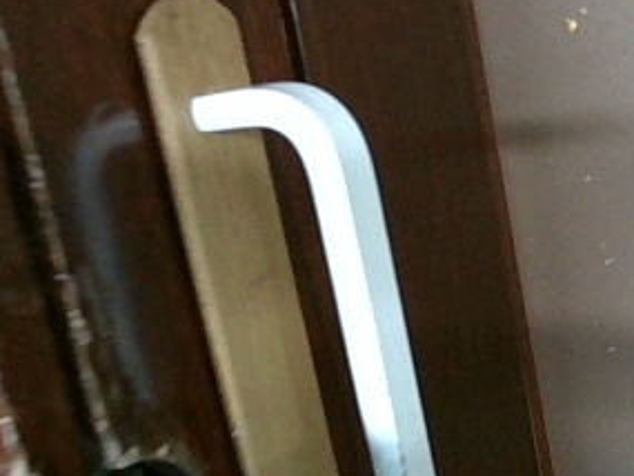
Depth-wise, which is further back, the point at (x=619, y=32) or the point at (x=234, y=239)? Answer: the point at (x=619, y=32)
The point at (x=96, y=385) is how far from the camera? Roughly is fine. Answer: 16 cm
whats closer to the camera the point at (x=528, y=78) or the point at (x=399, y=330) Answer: the point at (x=399, y=330)
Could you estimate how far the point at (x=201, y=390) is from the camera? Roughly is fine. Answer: 18 cm
